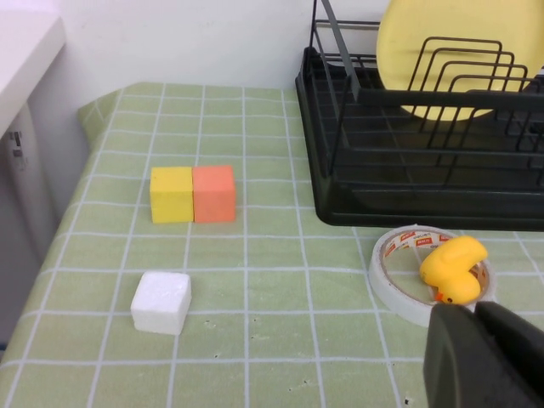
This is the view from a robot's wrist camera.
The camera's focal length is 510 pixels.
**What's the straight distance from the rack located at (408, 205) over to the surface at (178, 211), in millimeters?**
211 mm or so.

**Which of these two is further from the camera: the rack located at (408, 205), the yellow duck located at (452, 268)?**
The rack, by depth.

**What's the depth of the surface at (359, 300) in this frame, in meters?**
Close to 0.412 m.

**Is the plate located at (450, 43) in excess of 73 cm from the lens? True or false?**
False

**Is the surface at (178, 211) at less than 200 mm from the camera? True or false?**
False

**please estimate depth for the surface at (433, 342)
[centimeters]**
Approximately 11.0 cm.

